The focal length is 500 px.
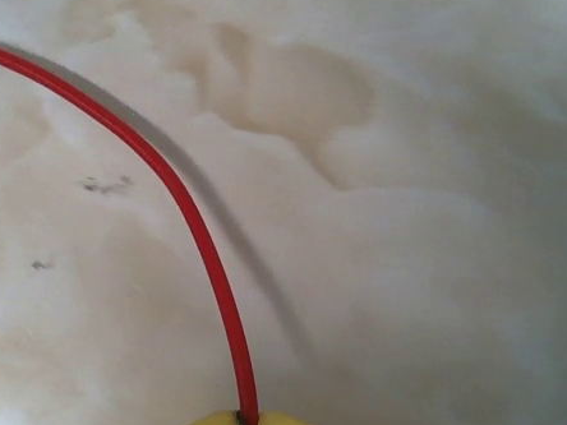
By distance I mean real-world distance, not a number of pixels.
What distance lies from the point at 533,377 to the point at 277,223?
0.211ft

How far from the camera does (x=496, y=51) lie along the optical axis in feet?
0.399

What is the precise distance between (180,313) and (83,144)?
0.138 feet

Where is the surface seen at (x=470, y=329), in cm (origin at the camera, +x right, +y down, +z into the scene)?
(4.0, 2.5, 10.9)

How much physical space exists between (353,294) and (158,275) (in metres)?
0.041

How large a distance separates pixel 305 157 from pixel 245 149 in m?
0.013

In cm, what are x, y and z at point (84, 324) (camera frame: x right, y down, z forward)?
(-4.1, 2.3, 10.0)

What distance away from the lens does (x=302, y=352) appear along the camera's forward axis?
104 mm

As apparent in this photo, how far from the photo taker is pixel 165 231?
0.106 m

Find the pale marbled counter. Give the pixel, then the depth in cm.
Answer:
(411, 259), 11.1 cm

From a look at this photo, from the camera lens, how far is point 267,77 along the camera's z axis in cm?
11.4

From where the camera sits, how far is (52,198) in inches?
4.10

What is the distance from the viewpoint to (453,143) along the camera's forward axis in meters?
0.117

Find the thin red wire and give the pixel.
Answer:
(165, 172)

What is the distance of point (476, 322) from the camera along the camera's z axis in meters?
0.110

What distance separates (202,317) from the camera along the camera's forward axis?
0.339 ft
